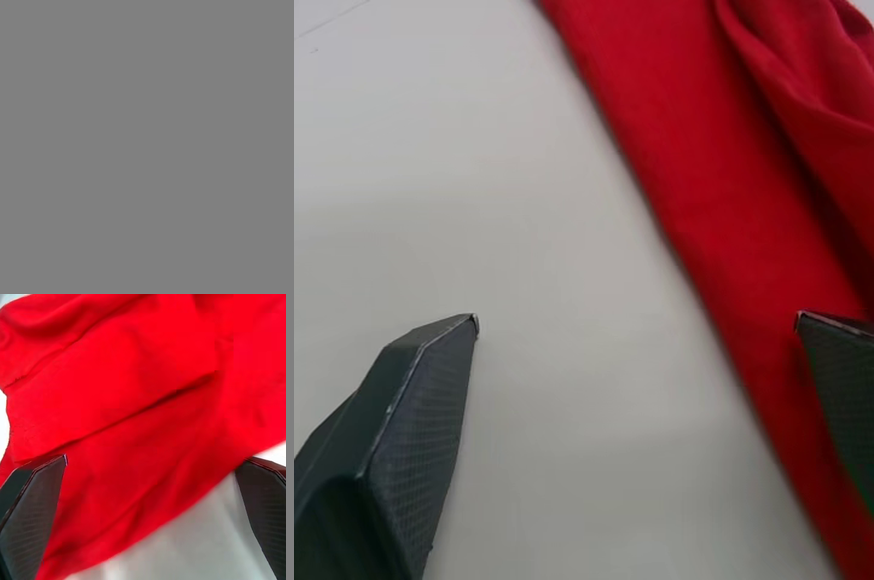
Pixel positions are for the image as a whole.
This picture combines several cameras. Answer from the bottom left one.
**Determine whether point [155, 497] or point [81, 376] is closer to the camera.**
point [155, 497]

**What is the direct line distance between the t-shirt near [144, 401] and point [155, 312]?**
about 45 millimeters

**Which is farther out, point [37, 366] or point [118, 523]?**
point [37, 366]

